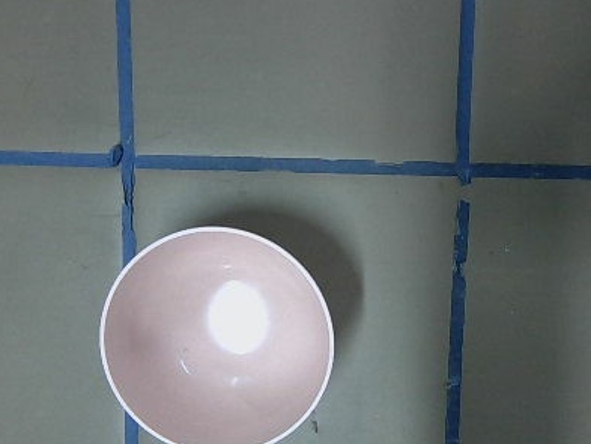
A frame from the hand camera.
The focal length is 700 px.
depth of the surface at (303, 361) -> Roughly 48.2 centimeters from the viewpoint.
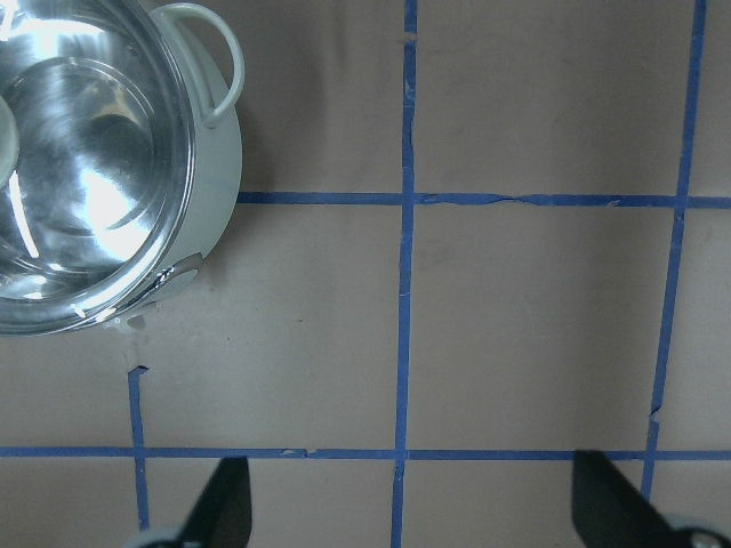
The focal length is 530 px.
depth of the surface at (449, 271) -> Roughly 46.9 centimeters from the viewpoint.
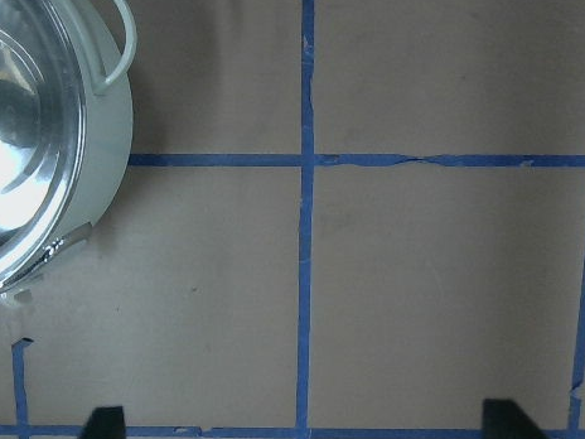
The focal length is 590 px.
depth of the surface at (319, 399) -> Roughly 51.6 centimeters from the viewpoint.
